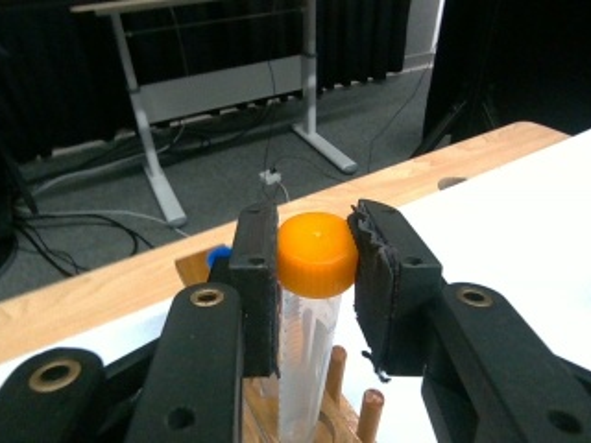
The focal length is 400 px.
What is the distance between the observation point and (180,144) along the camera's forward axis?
1.922 meters

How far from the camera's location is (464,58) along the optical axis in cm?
138.8

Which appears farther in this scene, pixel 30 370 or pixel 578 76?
pixel 578 76

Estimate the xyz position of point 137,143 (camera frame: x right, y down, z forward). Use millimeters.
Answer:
(-781, -388, 1947)

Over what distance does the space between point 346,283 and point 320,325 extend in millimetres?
17

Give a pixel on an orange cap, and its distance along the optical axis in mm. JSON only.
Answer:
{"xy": [316, 251], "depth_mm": 95}

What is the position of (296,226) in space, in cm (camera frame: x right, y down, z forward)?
(0.0, 0.1, 10.6)

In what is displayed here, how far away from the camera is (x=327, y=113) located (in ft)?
7.194

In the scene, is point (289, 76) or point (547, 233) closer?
point (547, 233)

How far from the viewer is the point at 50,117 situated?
1.774 meters

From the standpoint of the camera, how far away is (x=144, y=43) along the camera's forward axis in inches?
67.13

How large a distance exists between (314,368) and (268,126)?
204.4 centimetres

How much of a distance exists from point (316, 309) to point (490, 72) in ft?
5.109

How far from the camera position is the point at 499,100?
57.05 inches

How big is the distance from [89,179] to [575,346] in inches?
71.89

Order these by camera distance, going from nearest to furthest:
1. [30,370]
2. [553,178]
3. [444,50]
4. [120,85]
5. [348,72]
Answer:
[30,370], [553,178], [444,50], [120,85], [348,72]

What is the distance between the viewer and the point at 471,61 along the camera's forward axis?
54.70 inches

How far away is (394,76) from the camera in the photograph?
2630 mm
